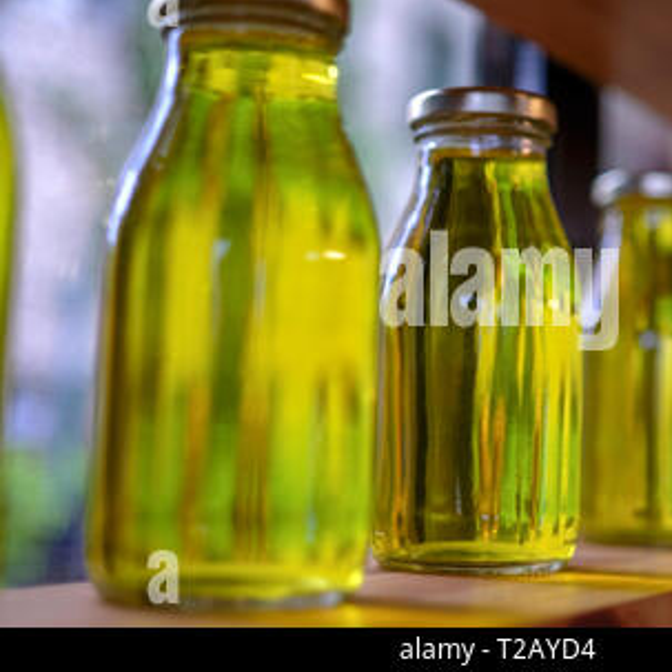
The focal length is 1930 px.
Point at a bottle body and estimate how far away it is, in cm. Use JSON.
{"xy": [238, 333], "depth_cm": 43.9}
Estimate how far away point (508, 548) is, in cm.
52.2
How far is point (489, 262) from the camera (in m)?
0.529
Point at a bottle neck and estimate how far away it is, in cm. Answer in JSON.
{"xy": [251, 63], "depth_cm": 46.0}
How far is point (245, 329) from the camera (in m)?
0.439
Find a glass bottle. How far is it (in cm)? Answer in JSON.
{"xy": [480, 351], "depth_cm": 52.4}
